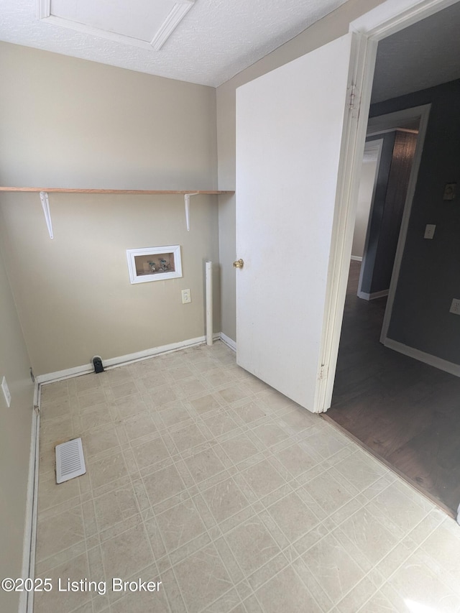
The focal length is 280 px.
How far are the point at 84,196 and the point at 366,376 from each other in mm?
2487

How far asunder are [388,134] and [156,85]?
2.89m

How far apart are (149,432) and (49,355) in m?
1.04

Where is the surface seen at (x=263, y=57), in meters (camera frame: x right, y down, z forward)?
(0.21, -1.58, 1.79)

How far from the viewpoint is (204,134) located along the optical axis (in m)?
2.31

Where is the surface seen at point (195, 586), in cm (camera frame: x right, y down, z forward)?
(-12, 100, 101)

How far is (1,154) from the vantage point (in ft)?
5.56

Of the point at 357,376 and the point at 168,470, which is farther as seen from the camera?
the point at 357,376

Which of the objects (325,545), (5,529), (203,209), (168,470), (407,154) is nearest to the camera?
(5,529)

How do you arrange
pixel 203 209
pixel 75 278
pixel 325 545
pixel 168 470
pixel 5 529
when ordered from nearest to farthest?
pixel 5 529
pixel 325 545
pixel 168 470
pixel 75 278
pixel 203 209

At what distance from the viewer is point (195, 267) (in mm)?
2559

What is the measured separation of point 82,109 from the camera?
6.04ft

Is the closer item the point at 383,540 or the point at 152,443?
the point at 383,540

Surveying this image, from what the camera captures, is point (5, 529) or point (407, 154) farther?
point (407, 154)

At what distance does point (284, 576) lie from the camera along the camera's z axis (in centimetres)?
103

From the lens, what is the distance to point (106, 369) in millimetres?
2332

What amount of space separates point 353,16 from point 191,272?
1859 millimetres

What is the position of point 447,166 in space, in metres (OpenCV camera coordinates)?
(1.67, -1.08, 2.18)

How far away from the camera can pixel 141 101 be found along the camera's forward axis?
2.01 meters

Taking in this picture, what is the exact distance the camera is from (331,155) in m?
1.37

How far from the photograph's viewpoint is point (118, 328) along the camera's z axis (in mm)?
2336

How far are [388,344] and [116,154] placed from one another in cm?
284

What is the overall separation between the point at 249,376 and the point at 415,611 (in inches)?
57.8
